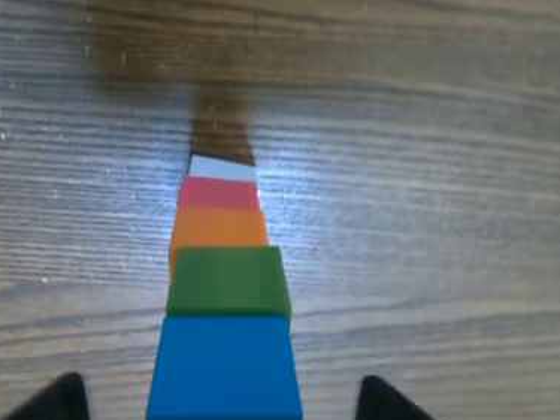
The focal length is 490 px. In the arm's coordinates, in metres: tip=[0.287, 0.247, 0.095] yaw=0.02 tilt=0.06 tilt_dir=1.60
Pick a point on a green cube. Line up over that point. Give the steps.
Green cube: at (227, 283)
Going straight down, the gripper lands at: (223, 399)
Gap right in the image ≈ 0.000 m
Gap up in the image ≈ 0.015 m
Image right, in the arm's axes = (cos(yaw), sin(yaw)) = (cos(0.02), sin(0.02)) = (1.000, 0.020)
Image up, in the arm's axes = (-sin(yaw), cos(yaw)) = (-0.020, 1.000)
Move = gap right · image right + gap up · image up = 0.000 · (1.000, 0.020) + 0.015 · (-0.020, 1.000) = (0.000, 0.015) m
Target = tip + move = (0.287, 0.247) + (0.000, 0.015) = (0.287, 0.262) m
Distance to move = √(0.000² + 0.015²) = 0.015 m
Lined up before the move (within 0.02 m)? 0.015 < 0.02, so yes
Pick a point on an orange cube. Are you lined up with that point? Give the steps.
Orange cube: at (221, 229)
Going straight down, the gripper lands at: (223, 399)
Gap right in the image ≈ -0.002 m
Gap up in the image ≈ 0.016 m
Image right, in the arm's axes = (cos(yaw), sin(yaw)) = (cos(0.02), sin(0.02)) = (1.000, 0.020)
Image up, in the arm's axes = (-sin(yaw), cos(yaw)) = (-0.020, 1.000)
Move = gap right · image right + gap up · image up = -0.002 · (1.000, 0.020) + 0.016 · (-0.020, 1.000) = (-0.002, 0.016) m
Target = tip + move = (0.287, 0.247) + (-0.002, 0.016) = (0.285, 0.263) m
Distance to move = √((-0.002)² + 0.016²) = 0.016 m
Lined up (within 0.02 m)? 0.016 < 0.02, so yes
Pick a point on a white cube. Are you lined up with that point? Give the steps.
White cube: at (224, 169)
Going straight down, the gripper lands at: (223, 399)
Gap right in the image ≈ -0.002 m
Gap up in the image ≈ 0.018 m
Image right, in the arm's axes = (cos(yaw), sin(yaw)) = (cos(0.02), sin(0.02)) = (1.000, 0.020)
Image up, in the arm's axes = (-sin(yaw), cos(yaw)) = (-0.020, 1.000)
Move = gap right · image right + gap up · image up = -0.002 · (1.000, 0.020) + 0.018 · (-0.020, 1.000) = (-0.002, 0.018) m
Target = tip + move = (0.287, 0.247) + (-0.002, 0.018) = (0.285, 0.265) m
Distance to move = √((-0.002)² + 0.018²) = 0.018 m
Lined up (within 0.02 m)? 0.018 < 0.02, so yes
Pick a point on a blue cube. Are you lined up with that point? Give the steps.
Blue cube: at (224, 410)
Going straight down, the gripper lands at: (223, 399)
Gap right in the image ≈ 0.000 m
Gap up in the image ≈ 0.008 m, after correcting for the viewing angle (in raw pixels, the point is below the landing spot)
Image right, in the arm's axes = (cos(yaw), sin(yaw)) = (cos(0.02), sin(0.02)) = (1.000, 0.020)
Image up, in the arm's axes = (-sin(yaw), cos(yaw)) = (-0.020, 1.000)
Move = gap right · image right + gap up · image up = 0.000 · (1.000, 0.020) + 0.008 · (-0.020, 1.000) = (0.000, 0.008) m
Target = tip + move = (0.287, 0.247) + (0.000, 0.008) = (0.287, 0.255) m
Distance to move = √(0.000² + 0.008²) = 0.008 m
Lined up (within 0.02 m)? 0.008 < 0.02, so yes
